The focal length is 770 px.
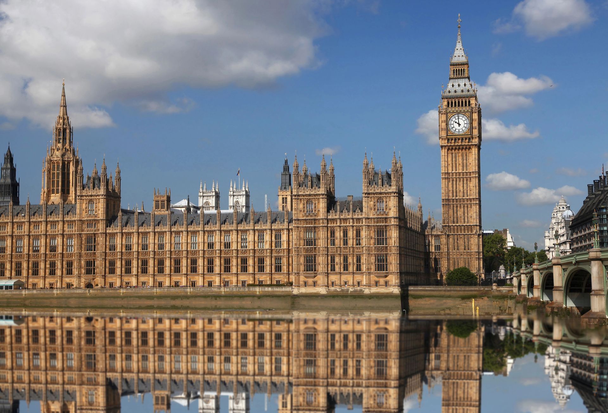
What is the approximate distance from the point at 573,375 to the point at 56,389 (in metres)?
29.3

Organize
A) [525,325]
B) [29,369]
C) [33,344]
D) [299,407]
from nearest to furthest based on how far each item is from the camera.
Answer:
[299,407] → [29,369] → [33,344] → [525,325]

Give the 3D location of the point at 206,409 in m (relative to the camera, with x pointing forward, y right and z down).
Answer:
(39.28, -4.96, 10.38)

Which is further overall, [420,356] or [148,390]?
[420,356]

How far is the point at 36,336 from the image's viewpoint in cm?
7144

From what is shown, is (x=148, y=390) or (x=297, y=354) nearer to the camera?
(x=148, y=390)

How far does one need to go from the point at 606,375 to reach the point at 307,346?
24.0m

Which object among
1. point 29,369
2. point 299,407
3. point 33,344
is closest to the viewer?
point 299,407

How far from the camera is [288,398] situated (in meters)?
41.5

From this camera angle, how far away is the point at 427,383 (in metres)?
42.9

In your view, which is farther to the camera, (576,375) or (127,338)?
(127,338)

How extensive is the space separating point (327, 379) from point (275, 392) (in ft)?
13.4

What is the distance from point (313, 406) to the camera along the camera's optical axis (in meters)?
39.9

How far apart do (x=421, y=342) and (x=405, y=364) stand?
12.2 meters

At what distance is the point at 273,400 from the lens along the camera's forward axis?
41812 mm

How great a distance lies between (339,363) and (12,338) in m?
34.2

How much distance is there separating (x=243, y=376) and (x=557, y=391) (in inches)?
740

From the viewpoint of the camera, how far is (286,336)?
68.2 meters

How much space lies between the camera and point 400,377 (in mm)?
45156

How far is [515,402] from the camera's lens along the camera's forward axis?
123ft

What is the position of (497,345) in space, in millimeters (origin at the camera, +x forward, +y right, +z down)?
(58062, 14600, 10486)

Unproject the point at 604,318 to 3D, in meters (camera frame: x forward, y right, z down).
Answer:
(68.69, 26.86, 10.06)

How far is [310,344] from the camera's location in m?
62.0
